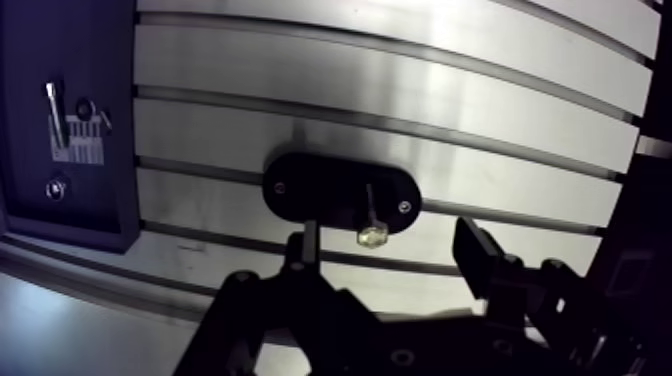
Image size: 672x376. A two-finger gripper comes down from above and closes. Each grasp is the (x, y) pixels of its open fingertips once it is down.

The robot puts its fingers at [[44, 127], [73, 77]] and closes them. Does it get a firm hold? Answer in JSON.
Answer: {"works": false, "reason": "slips"}

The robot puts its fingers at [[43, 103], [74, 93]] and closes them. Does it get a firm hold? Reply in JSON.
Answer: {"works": true}

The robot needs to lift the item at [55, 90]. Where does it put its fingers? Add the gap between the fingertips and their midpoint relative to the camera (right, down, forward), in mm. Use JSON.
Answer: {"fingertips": [[35, 105], [82, 100]], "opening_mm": 48, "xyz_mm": [-187, -63, 221]}

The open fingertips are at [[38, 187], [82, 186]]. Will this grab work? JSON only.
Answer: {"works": true}

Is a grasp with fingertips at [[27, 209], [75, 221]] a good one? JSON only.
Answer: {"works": false, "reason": "misses"}

